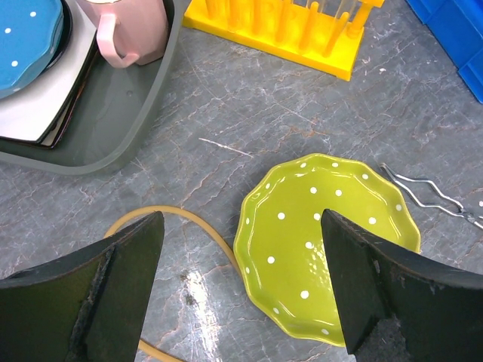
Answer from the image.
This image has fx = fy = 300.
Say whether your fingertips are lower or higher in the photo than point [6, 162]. Lower.
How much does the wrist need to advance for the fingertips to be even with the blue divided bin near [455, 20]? 30.1 cm.
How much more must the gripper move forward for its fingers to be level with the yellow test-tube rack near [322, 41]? 29.6 cm.
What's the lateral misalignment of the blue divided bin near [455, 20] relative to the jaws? Right 26.0 cm.
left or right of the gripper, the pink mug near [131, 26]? Left.
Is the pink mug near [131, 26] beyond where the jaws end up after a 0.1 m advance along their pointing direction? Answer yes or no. Yes.
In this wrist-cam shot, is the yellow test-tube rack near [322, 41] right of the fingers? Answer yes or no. Yes.
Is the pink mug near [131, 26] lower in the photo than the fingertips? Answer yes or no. No.
